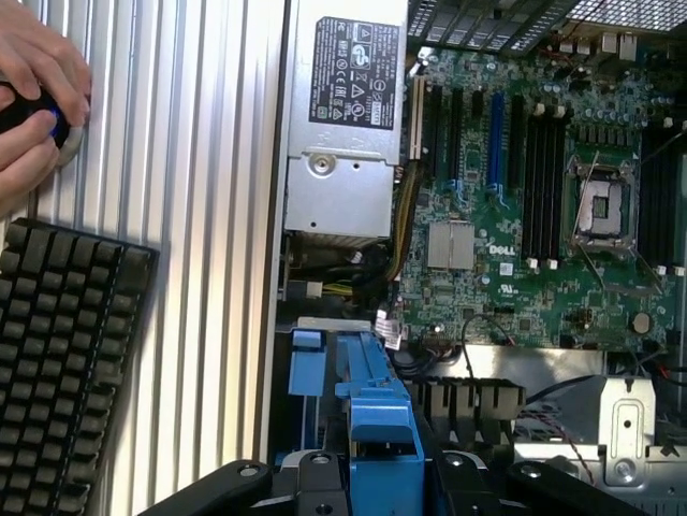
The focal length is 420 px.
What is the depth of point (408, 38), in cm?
39.0
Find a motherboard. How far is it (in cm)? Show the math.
Location: (547, 225)
Endpoints: (537, 347), (547, 52)
Span in pixels = √((547 - 537)² + (347 - 52)²) = 295 px
Actual span ≈ 28.9 cm
Depth = focal length × actual span / span in pixels = 420 × 28.9 / 295 = 41.1 cm
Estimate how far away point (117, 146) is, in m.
0.395
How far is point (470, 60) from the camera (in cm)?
40.6
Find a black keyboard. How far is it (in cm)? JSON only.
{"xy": [75, 287], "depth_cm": 35.3}
